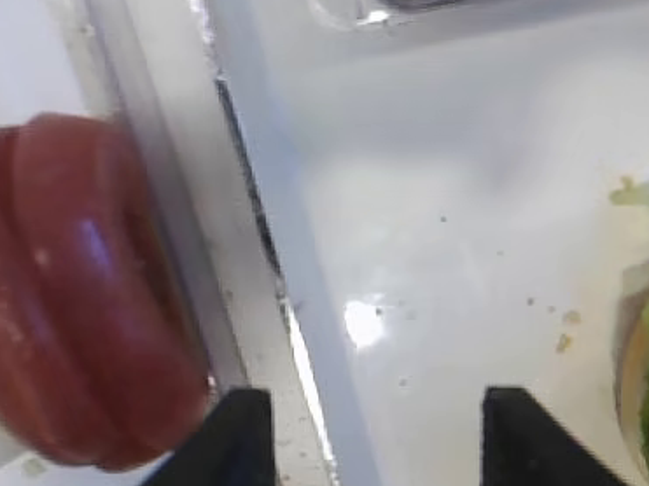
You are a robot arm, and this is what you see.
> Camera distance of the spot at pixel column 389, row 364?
About 23.0 centimetres.
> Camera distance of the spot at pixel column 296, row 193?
About 21.8 centimetres.
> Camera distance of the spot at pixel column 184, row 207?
About 22.0 centimetres.
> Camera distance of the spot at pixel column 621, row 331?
About 22.8 centimetres.
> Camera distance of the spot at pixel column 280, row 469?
About 23.9 centimetres.
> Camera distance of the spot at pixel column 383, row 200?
About 21.9 centimetres.
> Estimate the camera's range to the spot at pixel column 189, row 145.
About 21.6 centimetres.
